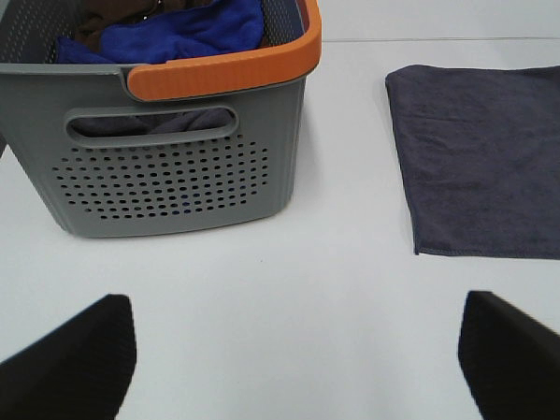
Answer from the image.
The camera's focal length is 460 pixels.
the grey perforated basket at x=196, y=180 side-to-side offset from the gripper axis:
8.1 cm to the left
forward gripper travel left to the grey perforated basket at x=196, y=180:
27.3 cm
